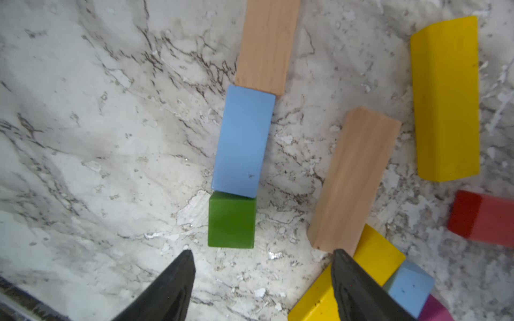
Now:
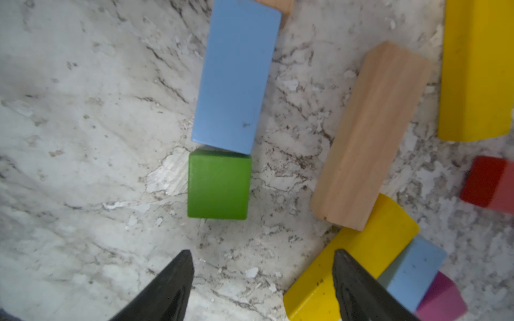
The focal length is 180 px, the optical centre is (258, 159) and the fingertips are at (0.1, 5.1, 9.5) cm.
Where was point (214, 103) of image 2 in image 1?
[227, 161]
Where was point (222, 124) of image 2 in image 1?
[233, 176]
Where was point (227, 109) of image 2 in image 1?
[237, 165]
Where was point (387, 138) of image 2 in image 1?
[367, 181]
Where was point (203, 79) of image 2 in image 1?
[219, 142]
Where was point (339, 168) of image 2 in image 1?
[327, 206]
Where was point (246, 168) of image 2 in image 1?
[252, 207]
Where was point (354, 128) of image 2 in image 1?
[338, 175]
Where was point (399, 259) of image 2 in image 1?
[388, 285]
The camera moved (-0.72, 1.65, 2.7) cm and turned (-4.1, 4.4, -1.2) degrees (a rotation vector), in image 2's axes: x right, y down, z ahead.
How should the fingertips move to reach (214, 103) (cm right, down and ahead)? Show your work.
Same point in image 1: (227, 161)
Lens distortion: small
Without the rotation = (227, 161) rotated by (4.1, -4.4, 1.2) degrees = (213, 147)
Parallax in y = 147 - 103 = 44 px
Pixels from centre = 147 - 159 = -12 px
Depth = (focal length * move down - pixels from centre * move ahead) / parallax = (180 * 1.65 - (-12) * 2.7) / 44 = (297 - (-32.4)) / 44 = 329.4 / 44 = 7.5 cm
Right of the camera = (x - centre x) * depth / focal length = (214 - 258) * 7.5 / 180 = -1.8 cm
Down from the camera = (y - centre y) * depth / focal length = (103 - 159) * 7.5 / 180 = -2.3 cm
From the fingertips = (right, down, depth) - fingertips = (-1.8, -2.3, 7.5) - (0.1, 5.1, 9.5) = (-1.9, -7.4, -2.0) cm
Would closing now pinch that exact spot? no
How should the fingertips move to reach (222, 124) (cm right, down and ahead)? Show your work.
Same point in image 1: (233, 176)
Lens distortion: small, but non-square pixels can throw off triangulation
Estimated depth ~ 8.3 cm
Right of the camera = (x - centre x) * depth / focal length = (222 - 258) * 8.3 / 180 = -1.7 cm
Down from the camera = (y - centre y) * depth / focal length = (124 - 159) * 8.3 / 180 = -1.6 cm
From the fingertips = (right, down, depth) - fingertips = (-1.7, -1.6, 8.3) - (0.1, 5.1, 9.5) = (-1.8, -6.7, -1.2) cm
Would closing now pinch that exact spot? no
